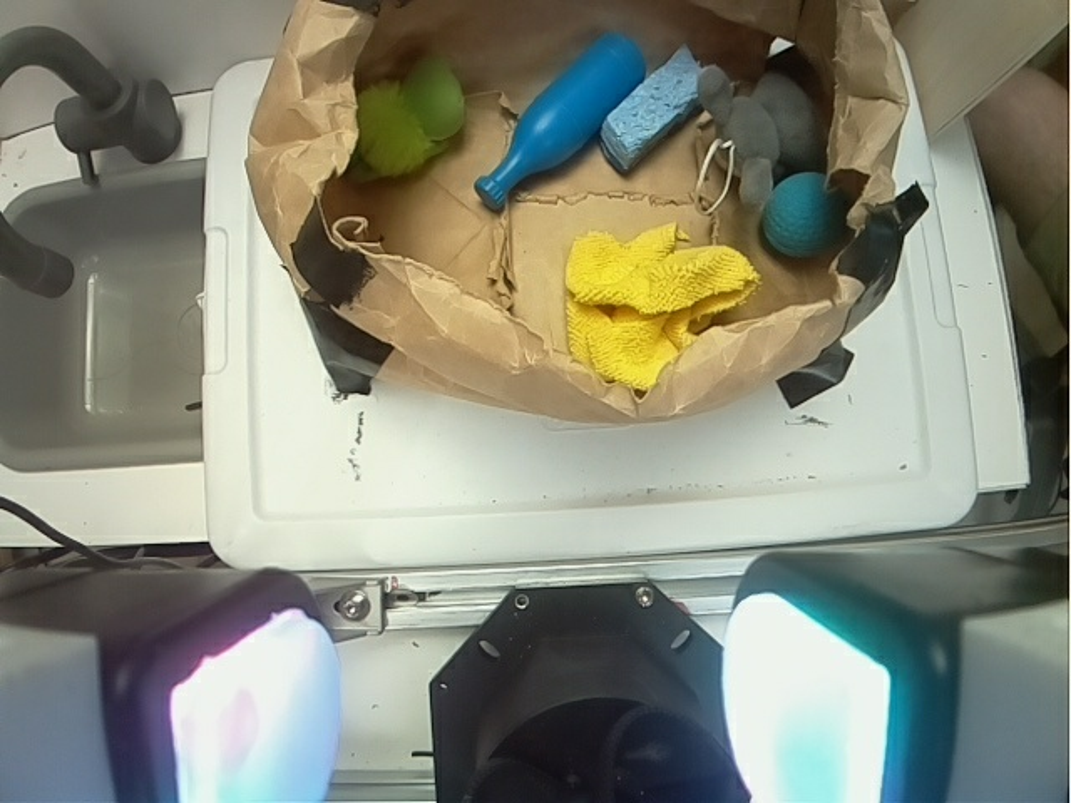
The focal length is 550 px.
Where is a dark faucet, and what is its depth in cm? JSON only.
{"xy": [112, 112], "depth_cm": 28.1}
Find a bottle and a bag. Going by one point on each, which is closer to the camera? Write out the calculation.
Bottle: at (563, 117), depth ≈ 27.2 cm
Bag: at (432, 291), depth ≈ 16.5 cm
Compare the depths: 16.5 < 27.2
Answer: bag
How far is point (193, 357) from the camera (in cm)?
35.4
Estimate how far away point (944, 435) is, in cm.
27.4
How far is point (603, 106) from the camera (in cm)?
27.7
